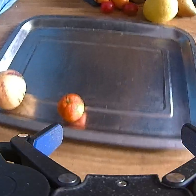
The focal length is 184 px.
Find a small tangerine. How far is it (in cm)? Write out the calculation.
Pixel: (70, 106)
Edge pixels: (62, 96), (80, 119)
Apparent span = √((80 − 62)² + (119 − 96)²) = 29 px
Actual span ≈ 3.1 cm
Depth = focal length × actual span ÷ apparent span = 184 × 3.1 ÷ 29 = 19.7 cm
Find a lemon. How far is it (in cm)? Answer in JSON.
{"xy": [160, 6], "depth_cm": 28.0}
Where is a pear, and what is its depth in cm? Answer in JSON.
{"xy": [183, 1], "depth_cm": 30.4}
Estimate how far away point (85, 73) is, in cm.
24.5
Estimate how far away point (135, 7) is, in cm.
31.7
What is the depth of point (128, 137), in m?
0.185
